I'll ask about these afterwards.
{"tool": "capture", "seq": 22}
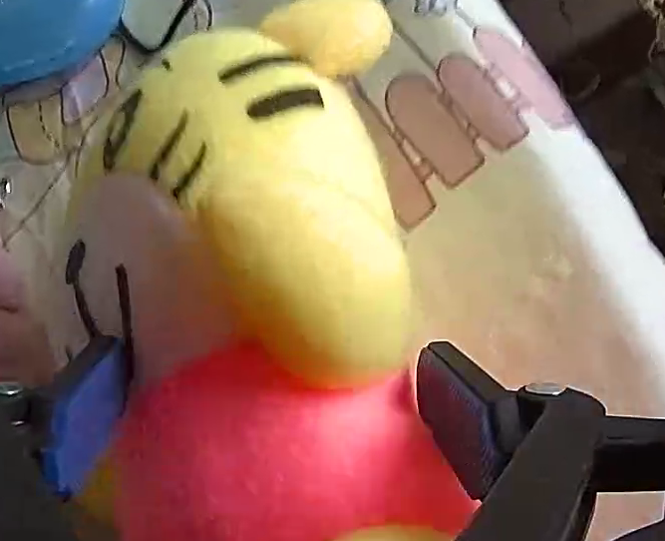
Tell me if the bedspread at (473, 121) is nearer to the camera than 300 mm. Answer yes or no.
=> Yes
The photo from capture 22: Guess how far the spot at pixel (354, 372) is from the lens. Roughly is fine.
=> 132 mm
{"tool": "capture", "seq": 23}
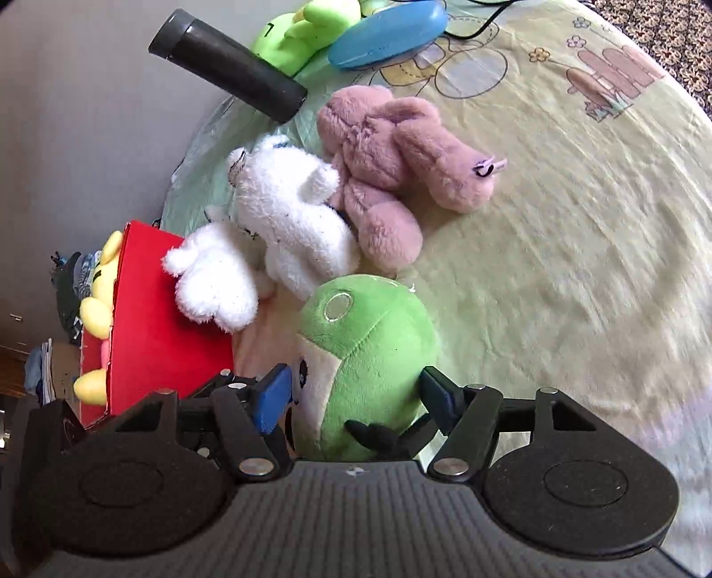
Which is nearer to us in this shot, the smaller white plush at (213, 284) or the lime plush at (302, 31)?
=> The smaller white plush
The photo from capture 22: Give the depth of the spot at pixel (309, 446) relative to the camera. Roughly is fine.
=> 133 mm
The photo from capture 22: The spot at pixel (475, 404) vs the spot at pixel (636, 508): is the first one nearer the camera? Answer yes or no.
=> Yes
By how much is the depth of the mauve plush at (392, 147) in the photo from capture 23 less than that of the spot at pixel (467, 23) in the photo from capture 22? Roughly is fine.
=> 42 mm
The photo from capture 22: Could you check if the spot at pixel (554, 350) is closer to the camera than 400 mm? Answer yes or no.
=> Yes
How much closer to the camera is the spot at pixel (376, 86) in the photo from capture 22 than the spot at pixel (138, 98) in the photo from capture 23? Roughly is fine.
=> 248 mm
